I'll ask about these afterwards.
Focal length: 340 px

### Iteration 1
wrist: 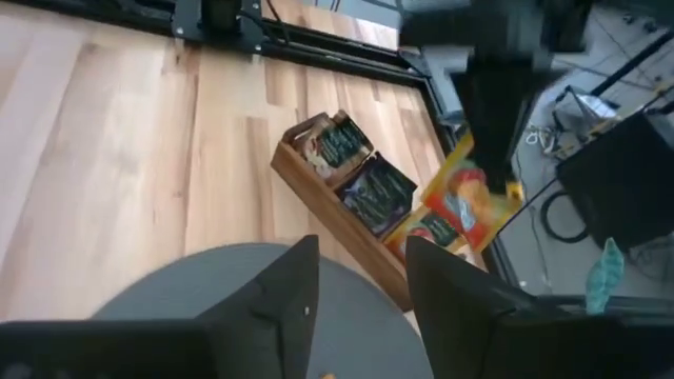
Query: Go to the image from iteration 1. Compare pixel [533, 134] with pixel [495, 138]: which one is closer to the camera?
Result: Pixel [495, 138].

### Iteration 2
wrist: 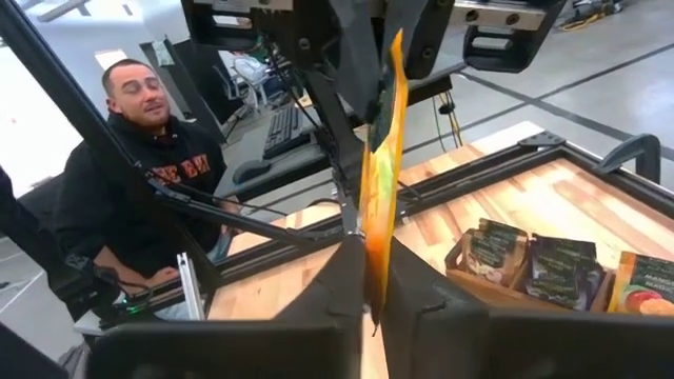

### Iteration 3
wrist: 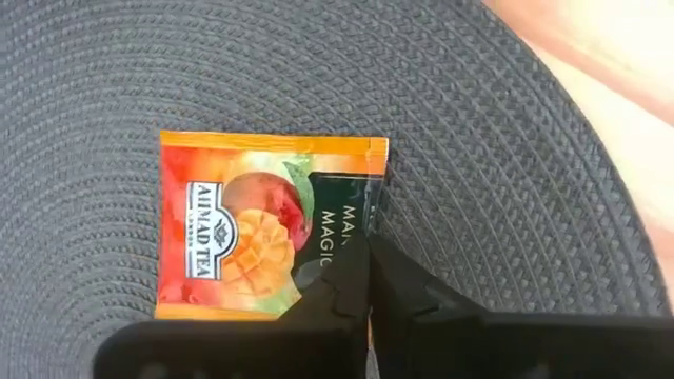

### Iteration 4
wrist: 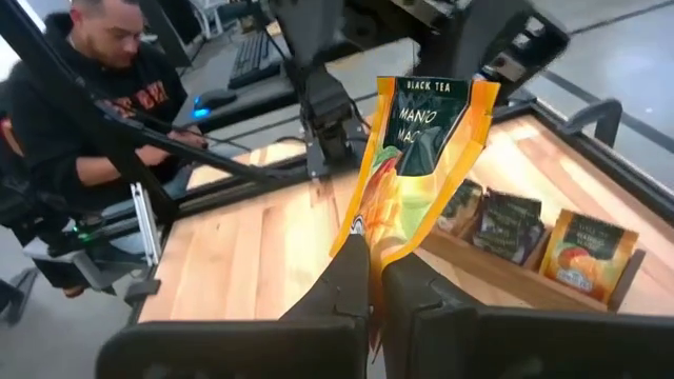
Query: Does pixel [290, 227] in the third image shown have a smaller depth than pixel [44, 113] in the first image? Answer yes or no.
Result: Yes.
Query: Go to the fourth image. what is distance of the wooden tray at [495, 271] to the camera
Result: 38.5cm.
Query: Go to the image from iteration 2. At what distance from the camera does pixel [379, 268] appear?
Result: 8.7cm.
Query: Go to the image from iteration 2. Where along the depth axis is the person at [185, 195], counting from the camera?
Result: 63.3cm.
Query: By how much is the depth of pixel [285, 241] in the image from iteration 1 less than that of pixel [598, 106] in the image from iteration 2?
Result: 189.9cm.
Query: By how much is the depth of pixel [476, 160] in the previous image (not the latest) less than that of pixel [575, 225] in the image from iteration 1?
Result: 186.7cm.
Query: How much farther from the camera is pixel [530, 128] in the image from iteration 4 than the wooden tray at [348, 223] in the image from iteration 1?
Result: 21.6cm.
